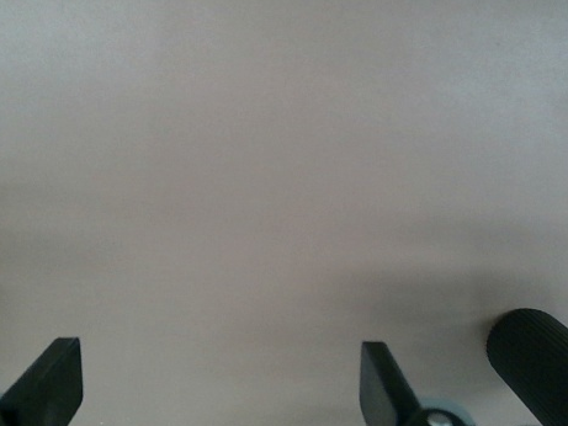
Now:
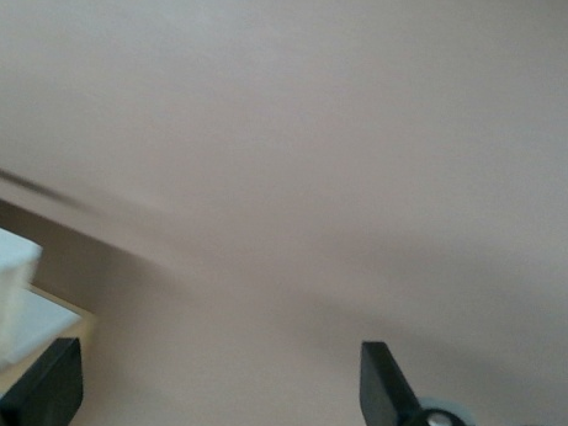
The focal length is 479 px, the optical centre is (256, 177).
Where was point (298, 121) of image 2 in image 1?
[27, 36]
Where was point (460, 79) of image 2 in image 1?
out of view
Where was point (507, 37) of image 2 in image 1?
out of view
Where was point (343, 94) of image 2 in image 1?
[52, 6]
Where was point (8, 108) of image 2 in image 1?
out of view
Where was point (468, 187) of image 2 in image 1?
[163, 53]
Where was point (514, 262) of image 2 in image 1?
[211, 99]
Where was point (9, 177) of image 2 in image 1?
out of view
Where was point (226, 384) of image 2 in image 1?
[39, 260]
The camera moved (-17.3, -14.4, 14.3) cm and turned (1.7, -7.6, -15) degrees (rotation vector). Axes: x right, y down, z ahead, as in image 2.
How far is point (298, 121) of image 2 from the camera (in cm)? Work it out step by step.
Same point in image 1: (27, 36)
Lens distortion: small
With the camera's turn undone = (27, 36) rotated by (-1.7, 7.6, 15) degrees = (141, 14)
Shift in x = 141 - 298 = -157 px
Pixels from centre = 141 - 256 = -115 px
Depth = (focal length · move right - pixels from centre · move ahead) / shift = (479 · (-17.3) - (-115) · 14.3) / (-157) = (-8286.7 - (-1644.5)) / (-157) = -6642.2 / (-157) = 42.3 cm
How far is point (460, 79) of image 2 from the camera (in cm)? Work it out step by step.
Same point in image 1: out of view, so can't triangulate
Depth ≈ 38.9 cm
